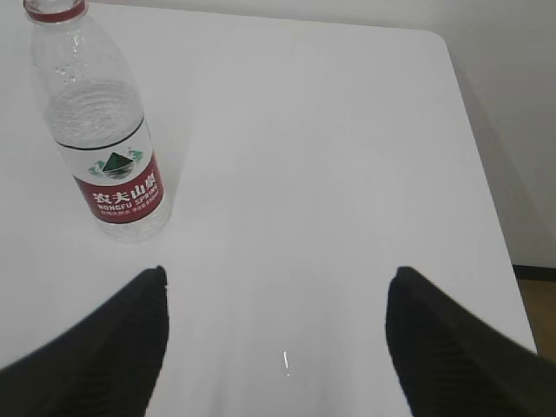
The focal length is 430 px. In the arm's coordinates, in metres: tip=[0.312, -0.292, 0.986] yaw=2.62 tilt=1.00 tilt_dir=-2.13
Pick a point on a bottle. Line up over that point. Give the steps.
Bottle: pixel (102, 130)
Where the gripper would land: (253, 396)
Gap right in the image ≈ -0.105 m
Gap up in the image ≈ 0.145 m
Image right, in the arm's axes = (cos(yaw), sin(yaw)) = (cos(2.62), sin(2.62)) = (-0.867, 0.498)
Image up, in the arm's axes = (-sin(yaw), cos(yaw)) = (-0.498, -0.867)
Move = gap right × image right + gap up × image up = -0.105 × (-0.867, 0.498) + 0.145 × (-0.498, -0.867) = (0.019, -0.178) m
Target = tip + move = (0.312, -0.292) + (0.019, -0.178) = (0.331, -0.470) m
Distance to move = √(0.019² + (-0.178)²) = 0.179 m
Lined up before the move (within 0.02 m)? 0.179 ≥ 0.02, so no
